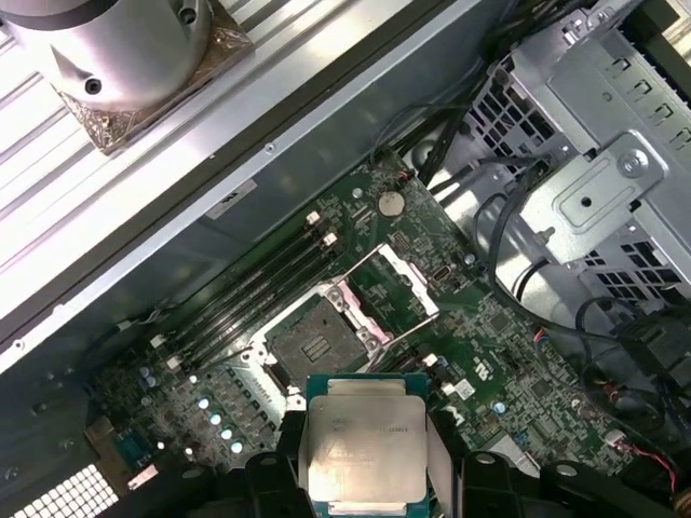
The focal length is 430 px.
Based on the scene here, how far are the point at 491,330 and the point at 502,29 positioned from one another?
20.7 cm

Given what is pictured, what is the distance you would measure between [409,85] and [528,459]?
0.28m

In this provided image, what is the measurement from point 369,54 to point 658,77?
0.19 metres

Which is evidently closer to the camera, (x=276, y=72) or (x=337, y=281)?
(x=337, y=281)

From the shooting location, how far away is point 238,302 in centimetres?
33.0

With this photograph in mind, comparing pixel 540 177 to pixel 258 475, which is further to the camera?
pixel 540 177

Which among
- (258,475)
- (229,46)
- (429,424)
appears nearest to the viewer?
(258,475)

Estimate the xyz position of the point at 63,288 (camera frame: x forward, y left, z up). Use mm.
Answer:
(183, 121, -11)

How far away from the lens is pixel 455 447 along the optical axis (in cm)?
12.6

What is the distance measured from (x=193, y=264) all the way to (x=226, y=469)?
16.1 cm

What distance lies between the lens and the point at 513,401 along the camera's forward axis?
0.32 m

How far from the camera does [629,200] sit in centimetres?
25.0

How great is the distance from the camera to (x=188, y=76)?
35.4cm

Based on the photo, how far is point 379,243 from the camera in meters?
0.33

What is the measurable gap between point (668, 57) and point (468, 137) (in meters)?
0.14

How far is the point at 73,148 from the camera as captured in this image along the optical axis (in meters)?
0.37

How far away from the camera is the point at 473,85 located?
32.5 cm

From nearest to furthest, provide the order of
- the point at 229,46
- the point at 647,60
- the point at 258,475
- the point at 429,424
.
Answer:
the point at 258,475, the point at 429,424, the point at 647,60, the point at 229,46

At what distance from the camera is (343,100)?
18.9 centimetres

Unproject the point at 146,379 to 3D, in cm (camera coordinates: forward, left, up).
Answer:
(32.3, 14.9, -8.8)

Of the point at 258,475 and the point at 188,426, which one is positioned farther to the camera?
the point at 188,426

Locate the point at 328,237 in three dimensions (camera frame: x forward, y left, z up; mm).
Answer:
(316, 10, 19)

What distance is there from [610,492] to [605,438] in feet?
0.90
